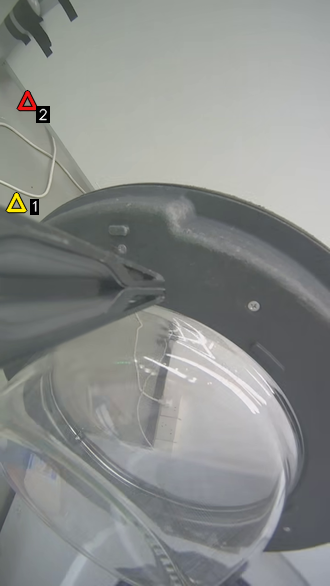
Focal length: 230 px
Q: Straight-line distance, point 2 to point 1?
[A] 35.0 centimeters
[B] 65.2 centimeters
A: [A]
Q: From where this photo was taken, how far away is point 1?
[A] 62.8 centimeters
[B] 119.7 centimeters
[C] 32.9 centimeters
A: [A]
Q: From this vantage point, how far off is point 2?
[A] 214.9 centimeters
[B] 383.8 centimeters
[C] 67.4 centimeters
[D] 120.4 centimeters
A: [C]
